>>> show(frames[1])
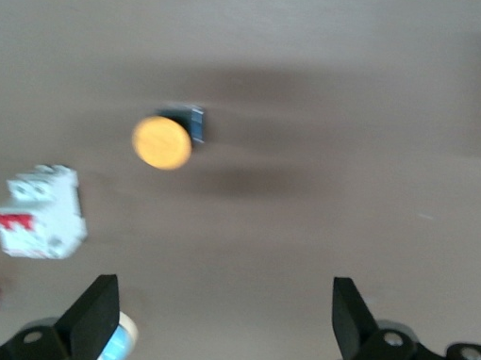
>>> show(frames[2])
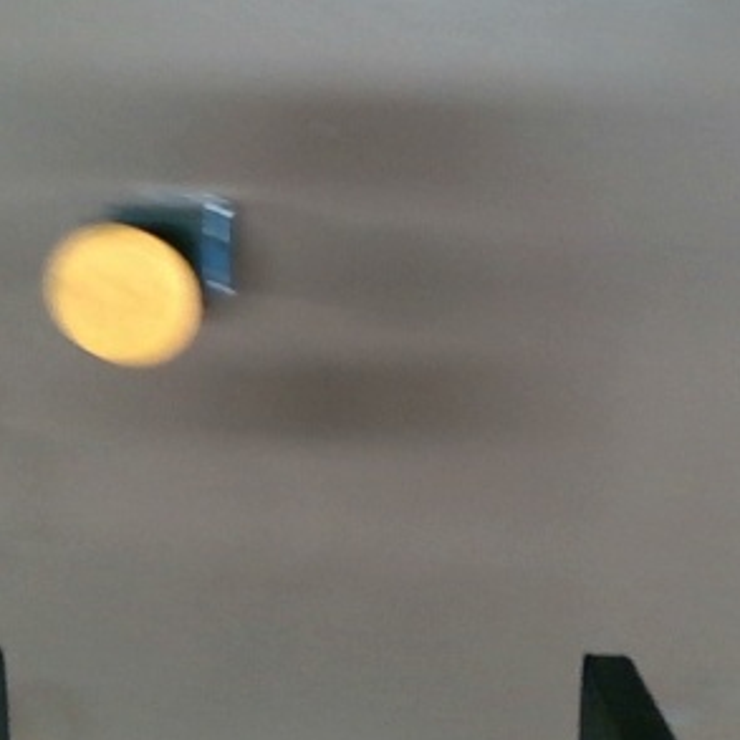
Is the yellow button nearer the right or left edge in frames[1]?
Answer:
Left.
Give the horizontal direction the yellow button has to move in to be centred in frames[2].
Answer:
Right.
